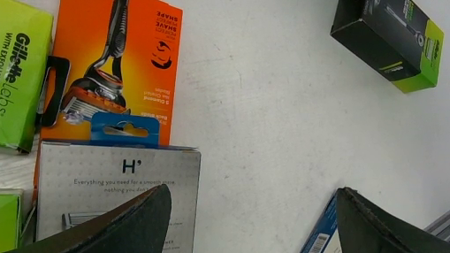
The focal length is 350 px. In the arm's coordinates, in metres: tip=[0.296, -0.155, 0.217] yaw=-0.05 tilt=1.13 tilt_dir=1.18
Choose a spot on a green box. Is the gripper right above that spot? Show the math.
Green box: pixel (17, 28)
Going straight down, the gripper lands at: (134, 195)
Offset right in the picture ≈ -0.097 m
Offset up in the picture ≈ 0.108 m
Picture right, in the arm's axes = (cos(yaw), sin(yaw)) = (cos(-0.05), sin(-0.05)) = (0.999, -0.050)
Picture up, in the arm's axes = (-sin(yaw), cos(yaw)) = (0.050, 0.999)
Move = offset right × picture right + offset up × picture up = -0.097 × (0.999, -0.050) + 0.108 × (0.050, 0.999) = (-0.092, 0.113) m
Target = tip + move = (0.296, -0.155) + (-0.092, 0.113) = (0.204, -0.042) m
Length of the move = √((-0.092)² + 0.113²) = 0.146 m
Lined up (within 0.02 m)? 0.146 ≥ 0.02, so no
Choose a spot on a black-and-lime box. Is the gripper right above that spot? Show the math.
Black-and-lime box: pixel (380, 25)
Going straight down, the gripper lands at: (134, 195)
Offset right in the picture ≈ 0.282 m
Offset up in the picture ≈ 0.224 m
Picture right, in the arm's axes = (cos(yaw), sin(yaw)) = (cos(-0.05), sin(-0.05)) = (0.999, -0.050)
Picture up, in the arm's axes = (-sin(yaw), cos(yaw)) = (0.050, 0.999)
Move = offset right × picture right + offset up × picture up = 0.282 × (0.999, -0.050) + 0.224 × (0.050, 0.999) = (0.293, 0.210) m
Target = tip + move = (0.296, -0.155) + (0.293, 0.210) = (0.589, 0.055) m
Length of the move = √(0.293² + 0.210²) = 0.360 m
Lined up (within 0.02 m)? 0.360 ≥ 0.02, so no
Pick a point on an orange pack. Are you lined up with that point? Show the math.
Orange pack: pixel (118, 35)
Going straight down, the gripper lands at: (134, 195)
Offset right in the picture ≈ -0.029 m
Offset up in the picture ≈ 0.134 m
Picture right, in the arm's axes = (cos(yaw), sin(yaw)) = (cos(-0.05), sin(-0.05)) = (0.999, -0.050)
Picture up, in the arm's axes = (-sin(yaw), cos(yaw)) = (0.050, 0.999)
Move = offset right × picture right + offset up × picture up = -0.029 × (0.999, -0.050) + 0.134 × (0.050, 0.999) = (-0.022, 0.135) m
Target = tip + move = (0.296, -0.155) + (-0.022, 0.135) = (0.274, -0.020) m
Length of the move = √((-0.022)² + 0.135²) = 0.137 m
Lined up (within 0.02 m)? 0.137 ≥ 0.02, so no
